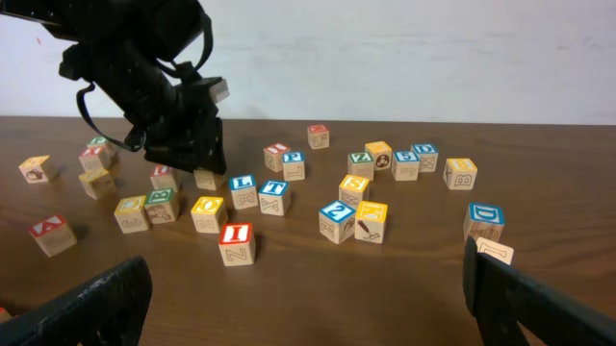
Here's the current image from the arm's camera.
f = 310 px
Operator: To get my fingers lined up with the wooden cube at x=52, y=232, which way and how far do I move sideways, in millimetres?
Robot: left 270 mm
Operator: To get my fingers lined up with the J-marked block at x=484, y=221, which way and how far do I move sideways, in millimetres?
Robot: right 182 mm
Operator: How much approach distance remains between the fingertips and the J-marked block at x=484, y=221, in millimetres?
Robot: 196 mm
